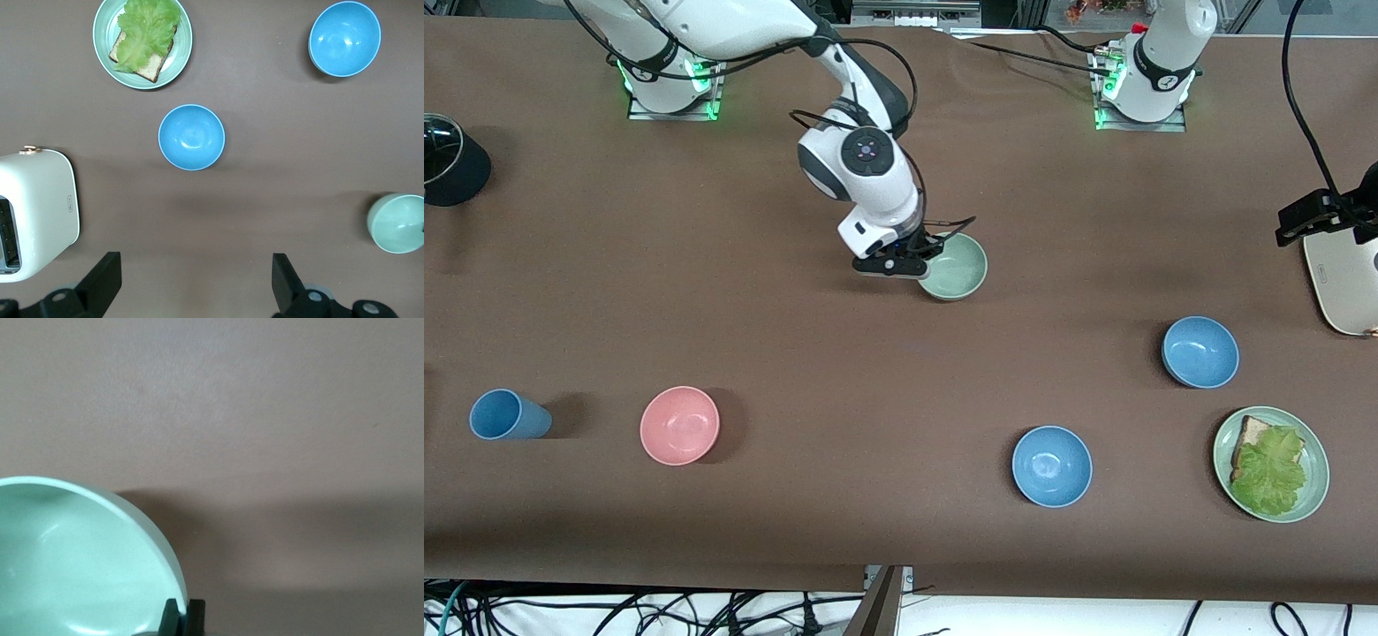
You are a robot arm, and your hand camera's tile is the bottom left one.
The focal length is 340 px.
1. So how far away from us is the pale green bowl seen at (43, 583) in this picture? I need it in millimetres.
About 187 millimetres.
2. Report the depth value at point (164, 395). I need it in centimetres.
20.6 centimetres from the camera.
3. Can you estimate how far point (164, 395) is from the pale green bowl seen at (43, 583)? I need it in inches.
It's about 5.1 inches.
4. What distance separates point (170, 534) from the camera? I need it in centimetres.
I'd say 21.3 centimetres.
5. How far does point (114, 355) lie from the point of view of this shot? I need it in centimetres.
20.9 centimetres.
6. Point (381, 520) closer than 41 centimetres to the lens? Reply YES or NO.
YES.
